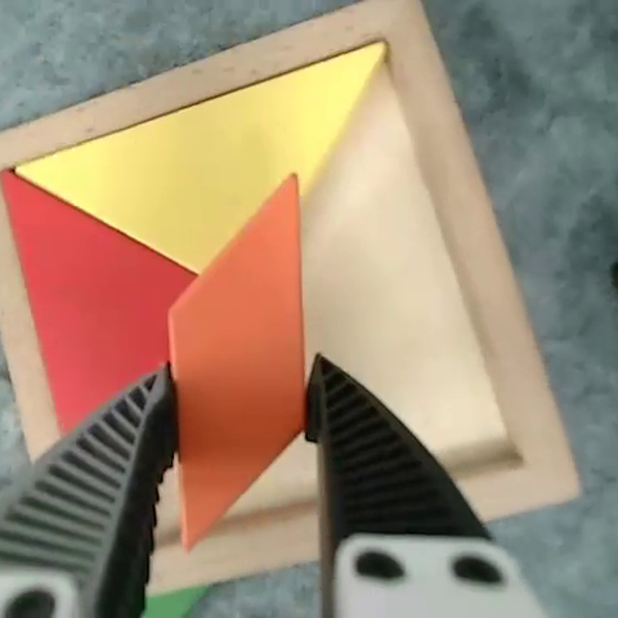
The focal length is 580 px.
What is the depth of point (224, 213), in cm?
14.9
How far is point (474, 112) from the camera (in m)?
0.154
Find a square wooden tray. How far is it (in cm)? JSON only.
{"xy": [215, 75], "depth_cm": 15.5}
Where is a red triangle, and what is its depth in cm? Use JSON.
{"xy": [93, 309], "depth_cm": 15.1}
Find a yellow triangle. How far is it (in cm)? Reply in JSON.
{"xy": [177, 180], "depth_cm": 15.1}
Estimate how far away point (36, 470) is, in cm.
9.3
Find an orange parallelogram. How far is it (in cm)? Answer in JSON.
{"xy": [234, 361], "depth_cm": 11.8}
